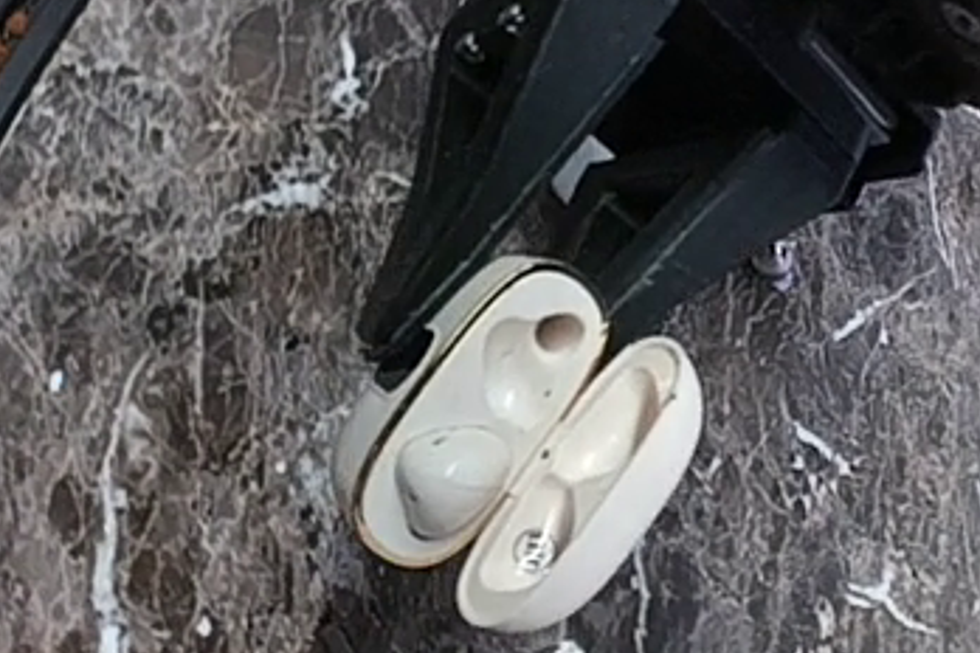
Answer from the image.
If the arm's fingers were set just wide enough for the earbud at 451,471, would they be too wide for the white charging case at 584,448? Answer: no
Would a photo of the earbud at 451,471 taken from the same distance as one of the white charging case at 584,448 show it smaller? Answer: yes
